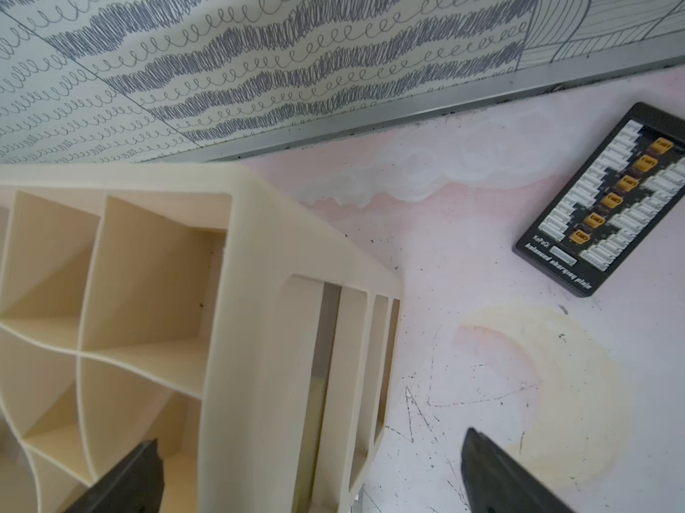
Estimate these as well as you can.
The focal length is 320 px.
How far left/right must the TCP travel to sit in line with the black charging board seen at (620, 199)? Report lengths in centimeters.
24.9 cm right, approximately.

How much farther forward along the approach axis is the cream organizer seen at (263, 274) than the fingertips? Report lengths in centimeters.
Roughly 0.8 cm ahead of the tips.

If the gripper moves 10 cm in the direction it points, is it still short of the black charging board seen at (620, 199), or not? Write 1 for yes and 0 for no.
1

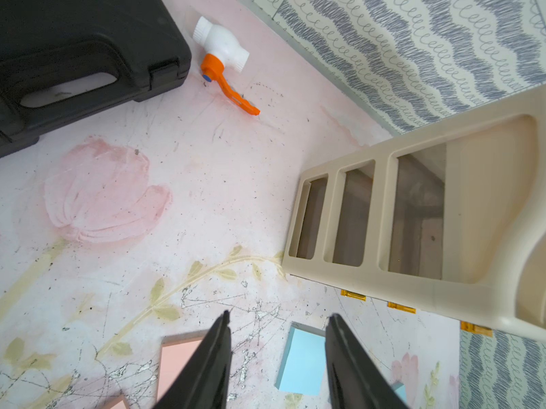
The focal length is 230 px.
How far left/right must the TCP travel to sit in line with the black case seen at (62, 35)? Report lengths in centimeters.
18.1 cm left, approximately.

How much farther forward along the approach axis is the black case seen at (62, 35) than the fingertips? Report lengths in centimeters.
Roughly 16.7 cm ahead of the tips.

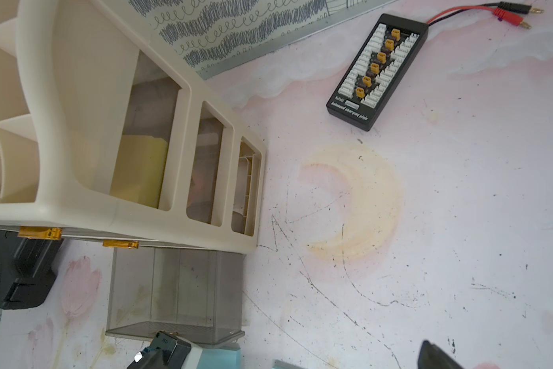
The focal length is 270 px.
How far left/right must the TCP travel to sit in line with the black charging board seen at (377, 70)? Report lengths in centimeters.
11.4 cm right, approximately.

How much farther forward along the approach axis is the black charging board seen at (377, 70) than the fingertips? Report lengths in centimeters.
Roughly 33.2 cm ahead of the tips.

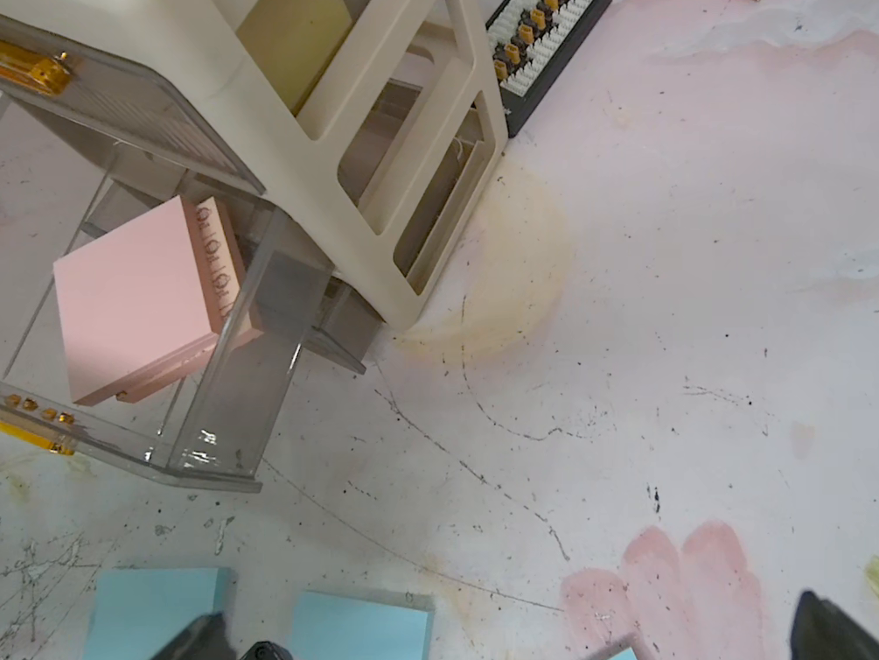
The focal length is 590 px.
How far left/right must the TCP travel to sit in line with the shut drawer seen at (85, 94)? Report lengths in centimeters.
17.0 cm left, approximately.

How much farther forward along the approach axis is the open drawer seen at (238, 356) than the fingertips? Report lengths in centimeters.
Roughly 14.5 cm ahead of the tips.

